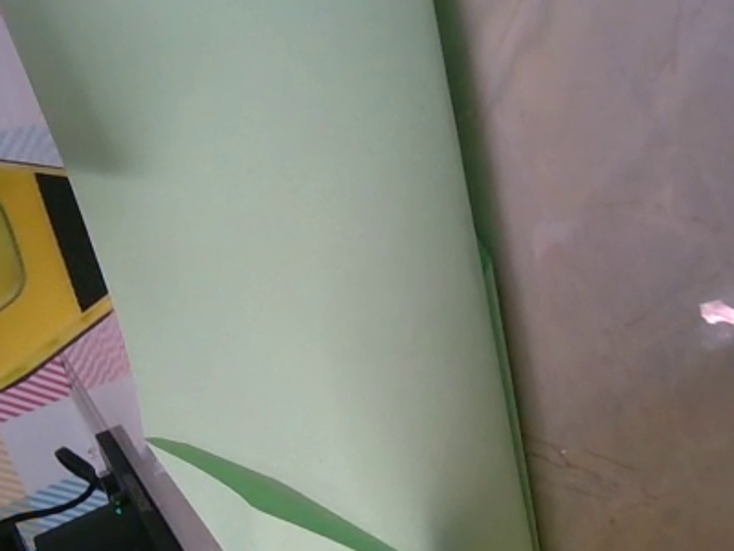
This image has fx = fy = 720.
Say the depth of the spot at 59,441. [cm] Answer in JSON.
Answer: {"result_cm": 73.4}
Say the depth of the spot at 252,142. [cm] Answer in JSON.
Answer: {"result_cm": 8.6}
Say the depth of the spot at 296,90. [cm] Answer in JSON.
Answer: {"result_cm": 7.6}
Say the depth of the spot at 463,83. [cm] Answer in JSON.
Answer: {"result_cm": 6.6}
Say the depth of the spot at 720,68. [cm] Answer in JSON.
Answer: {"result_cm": 4.4}
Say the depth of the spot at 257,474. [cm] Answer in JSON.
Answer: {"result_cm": 12.2}
